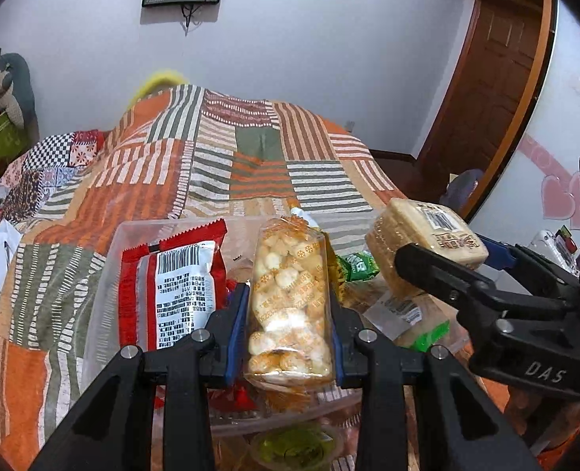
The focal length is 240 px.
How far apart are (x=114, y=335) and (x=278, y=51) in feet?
4.80

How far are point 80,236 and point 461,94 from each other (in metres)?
2.31

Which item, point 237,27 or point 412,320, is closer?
point 412,320

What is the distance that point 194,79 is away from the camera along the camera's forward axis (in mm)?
1055

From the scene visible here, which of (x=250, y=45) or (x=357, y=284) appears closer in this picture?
(x=357, y=284)

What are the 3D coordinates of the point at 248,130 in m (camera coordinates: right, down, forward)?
(-0.093, -0.234, 0.504)

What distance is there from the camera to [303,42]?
1075 millimetres

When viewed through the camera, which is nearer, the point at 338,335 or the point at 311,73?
the point at 338,335

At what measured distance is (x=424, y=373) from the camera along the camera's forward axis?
0.203 ft

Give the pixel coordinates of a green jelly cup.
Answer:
(297, 447)

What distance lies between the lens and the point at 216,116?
0.48 metres

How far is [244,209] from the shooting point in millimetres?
379

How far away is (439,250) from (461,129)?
2.08 m

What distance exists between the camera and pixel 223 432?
0.264 ft

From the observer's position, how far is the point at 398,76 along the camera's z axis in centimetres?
139.9

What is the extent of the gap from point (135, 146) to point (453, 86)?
7.349ft

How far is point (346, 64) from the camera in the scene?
124.7 centimetres

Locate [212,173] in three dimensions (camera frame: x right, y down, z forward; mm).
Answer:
(-136, -108, 401)
